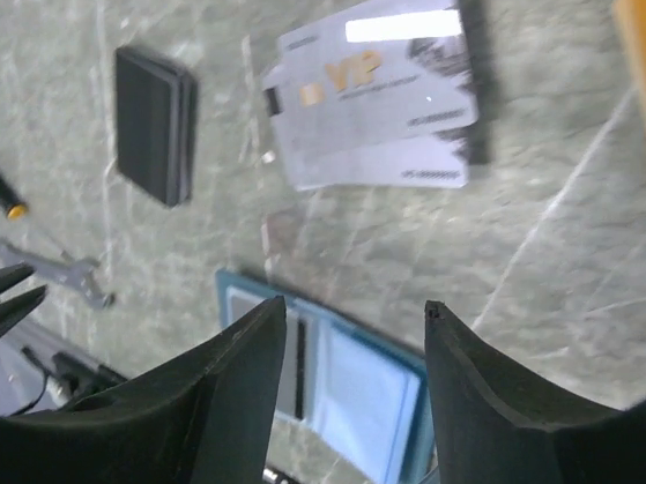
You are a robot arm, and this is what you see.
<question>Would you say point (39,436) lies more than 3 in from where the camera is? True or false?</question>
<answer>False</answer>
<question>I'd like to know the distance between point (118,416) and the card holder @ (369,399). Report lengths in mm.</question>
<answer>232</answer>
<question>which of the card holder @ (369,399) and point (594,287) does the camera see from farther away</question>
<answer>card holder @ (369,399)</answer>
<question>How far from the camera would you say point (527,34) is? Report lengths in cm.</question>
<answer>17.4</answer>
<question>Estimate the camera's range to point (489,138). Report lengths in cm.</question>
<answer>19.7</answer>
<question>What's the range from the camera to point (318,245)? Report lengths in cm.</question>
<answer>28.0</answer>
